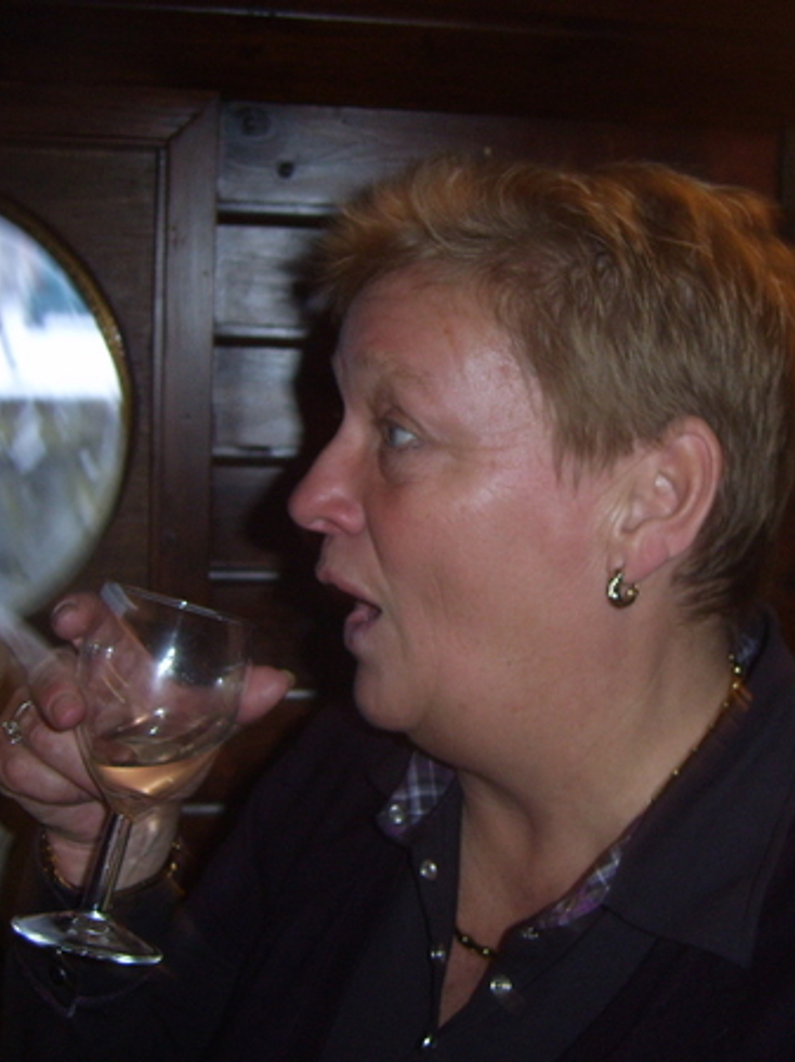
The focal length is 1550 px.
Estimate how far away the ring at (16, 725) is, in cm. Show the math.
Edge pixels: (24, 699), (11, 744)
True size ~ 2.0 cm
Apparent size = sqrt((24 - 11)**2 + (744 - 699)**2) = 47 px
Distance from the camera = focal length * true size / apparent size = 1550 * 2.0 / 47 = 66.0 cm
